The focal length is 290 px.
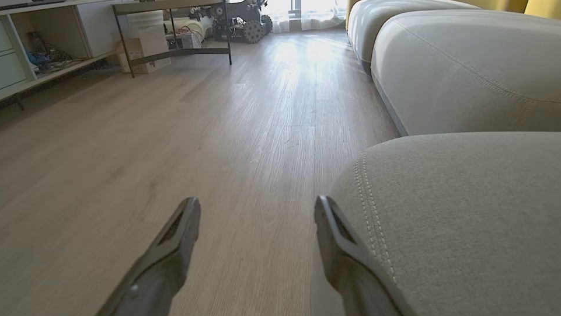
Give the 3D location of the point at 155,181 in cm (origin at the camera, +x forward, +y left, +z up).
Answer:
(86.4, 38.7, -7.3)

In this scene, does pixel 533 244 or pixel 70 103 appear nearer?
pixel 533 244

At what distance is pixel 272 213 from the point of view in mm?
728

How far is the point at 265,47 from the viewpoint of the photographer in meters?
2.584

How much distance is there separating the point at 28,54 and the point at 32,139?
73.2 cm

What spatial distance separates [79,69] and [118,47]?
1.624ft

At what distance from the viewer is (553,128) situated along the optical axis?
437 mm

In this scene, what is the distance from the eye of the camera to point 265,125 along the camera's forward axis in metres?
1.172

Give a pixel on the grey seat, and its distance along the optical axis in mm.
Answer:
[494,240], 190 mm

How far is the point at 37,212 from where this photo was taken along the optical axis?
75.0cm

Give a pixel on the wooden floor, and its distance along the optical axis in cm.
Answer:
(173, 124), 122.7 cm

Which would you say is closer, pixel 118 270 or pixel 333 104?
pixel 118 270

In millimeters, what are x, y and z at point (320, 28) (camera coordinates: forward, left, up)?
(3294, -441, 1452)

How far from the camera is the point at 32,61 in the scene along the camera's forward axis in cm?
148.9

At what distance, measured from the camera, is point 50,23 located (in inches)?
65.51

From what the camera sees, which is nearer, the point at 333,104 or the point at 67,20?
the point at 333,104

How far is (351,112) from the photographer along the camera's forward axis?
4.095 ft

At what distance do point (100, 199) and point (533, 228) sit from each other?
0.911 m

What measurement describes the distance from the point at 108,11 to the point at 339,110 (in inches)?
67.48
